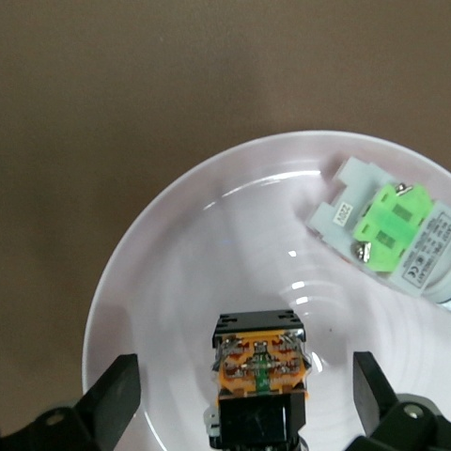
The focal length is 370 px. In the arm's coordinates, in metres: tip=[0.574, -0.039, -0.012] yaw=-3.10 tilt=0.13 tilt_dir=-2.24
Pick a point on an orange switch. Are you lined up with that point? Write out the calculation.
Orange switch: at (259, 375)
Going straight down, the gripper lands at: (246, 359)
Gap right in the image ≈ 0.003 m
Gap up in the image ≈ 0.006 m, ignoring height (the point only appears below the landing spot because of the viewpoint)
Image right, in the arm's axes = (cos(yaw), sin(yaw)) = (cos(-3.10), sin(-3.10)) = (-0.999, -0.042)
Image up, in the arm's axes = (-sin(yaw), cos(yaw)) = (0.042, -0.999)
Move = gap right × image right + gap up × image up = 0.003 × (-0.999, -0.042) + 0.006 × (0.042, -0.999) = (-0.003, -0.006) m
Goal = tip + move = (0.574, -0.039) + (-0.003, -0.006) = (0.571, -0.045) m
Distance to move = √((-0.003)² + (-0.006)²) = 0.007 m
Lined up (within 0.02 m)? 0.007 < 0.02, so yes
